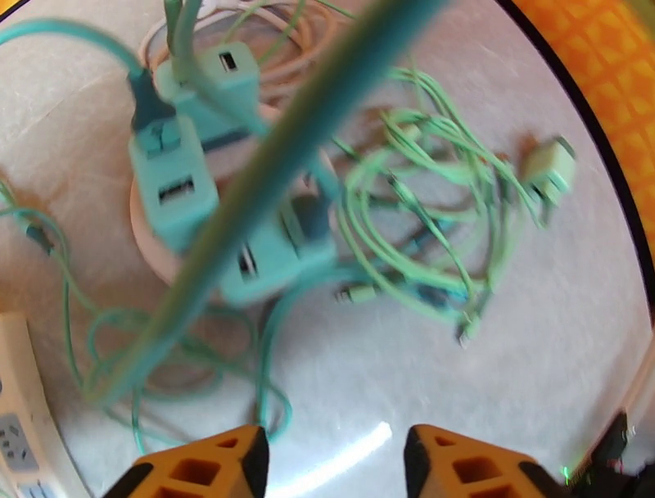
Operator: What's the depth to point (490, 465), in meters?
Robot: 0.063m
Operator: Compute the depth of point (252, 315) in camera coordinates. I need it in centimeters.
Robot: 17.1cm
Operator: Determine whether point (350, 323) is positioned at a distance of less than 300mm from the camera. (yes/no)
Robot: Yes
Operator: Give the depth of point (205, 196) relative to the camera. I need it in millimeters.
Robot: 103mm
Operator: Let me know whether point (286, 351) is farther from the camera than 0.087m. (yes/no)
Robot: Yes
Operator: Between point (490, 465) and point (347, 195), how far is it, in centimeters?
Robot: 14.7cm
